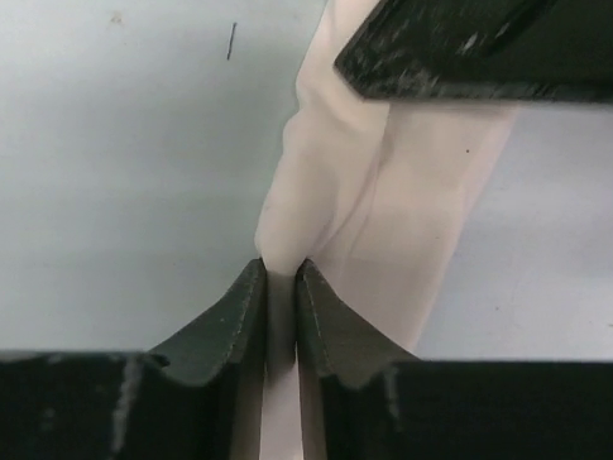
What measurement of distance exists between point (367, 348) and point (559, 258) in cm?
14.0

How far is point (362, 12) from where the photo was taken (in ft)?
0.42

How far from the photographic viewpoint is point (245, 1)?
12.7 cm

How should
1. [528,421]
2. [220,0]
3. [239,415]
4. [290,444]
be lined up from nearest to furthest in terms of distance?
[528,421]
[239,415]
[220,0]
[290,444]

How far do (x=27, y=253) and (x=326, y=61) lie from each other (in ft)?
0.32

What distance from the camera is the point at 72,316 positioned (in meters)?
0.14

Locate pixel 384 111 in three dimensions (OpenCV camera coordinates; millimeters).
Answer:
(22, -33, 138)

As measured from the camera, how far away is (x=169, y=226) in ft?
0.46

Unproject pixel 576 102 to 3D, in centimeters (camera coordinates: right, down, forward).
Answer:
(5.1, -2.4, 9.4)

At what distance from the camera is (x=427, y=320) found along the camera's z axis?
181 millimetres

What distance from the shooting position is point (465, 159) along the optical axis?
0.15 m

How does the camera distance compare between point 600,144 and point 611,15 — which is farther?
point 600,144

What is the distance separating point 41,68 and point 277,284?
0.08 m

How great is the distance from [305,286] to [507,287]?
0.10 metres

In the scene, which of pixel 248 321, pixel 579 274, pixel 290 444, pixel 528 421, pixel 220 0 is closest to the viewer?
pixel 528 421

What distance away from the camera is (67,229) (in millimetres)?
131

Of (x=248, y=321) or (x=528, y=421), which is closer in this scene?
(x=528, y=421)

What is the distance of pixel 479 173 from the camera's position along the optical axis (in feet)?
0.52

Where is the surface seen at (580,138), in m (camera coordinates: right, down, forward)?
(0.097, -0.033, 0.177)

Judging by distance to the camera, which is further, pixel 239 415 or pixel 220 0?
pixel 220 0

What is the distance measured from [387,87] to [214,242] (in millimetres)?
66

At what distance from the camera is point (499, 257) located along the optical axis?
0.18 metres
